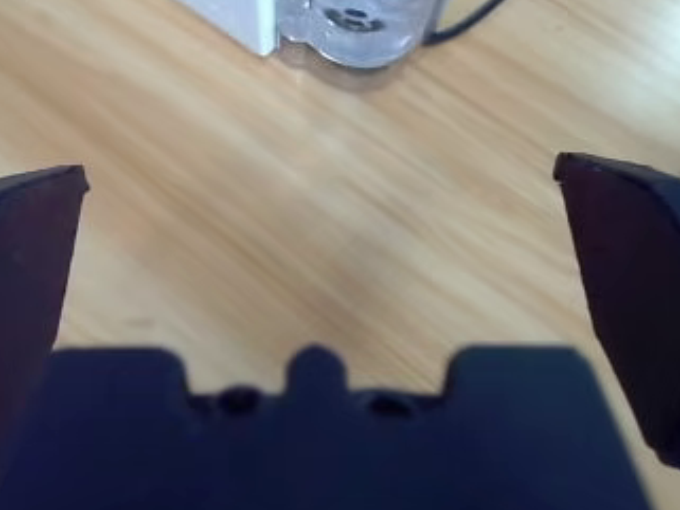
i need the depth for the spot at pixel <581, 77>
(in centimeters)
The spot at pixel <581, 77> sits about 36.4 centimeters away.
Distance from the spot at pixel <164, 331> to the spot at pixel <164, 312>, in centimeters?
That's roughly 0.9 centimeters.
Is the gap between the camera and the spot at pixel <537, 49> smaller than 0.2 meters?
No.
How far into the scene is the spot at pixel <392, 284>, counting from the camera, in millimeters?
Somewhere near 321 millimeters.
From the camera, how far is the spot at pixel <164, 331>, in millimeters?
Close to 303 millimeters.
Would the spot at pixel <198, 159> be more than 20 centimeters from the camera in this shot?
Yes.
